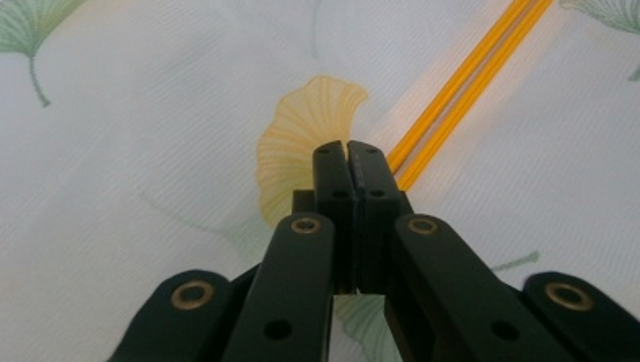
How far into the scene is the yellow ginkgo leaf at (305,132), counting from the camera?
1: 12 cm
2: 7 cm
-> 1
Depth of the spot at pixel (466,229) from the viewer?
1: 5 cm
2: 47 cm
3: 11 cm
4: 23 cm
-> 3
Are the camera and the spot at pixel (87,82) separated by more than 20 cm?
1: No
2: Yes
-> 1
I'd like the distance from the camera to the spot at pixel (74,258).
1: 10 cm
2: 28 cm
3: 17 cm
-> 1
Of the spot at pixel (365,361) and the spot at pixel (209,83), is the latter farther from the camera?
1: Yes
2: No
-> 1
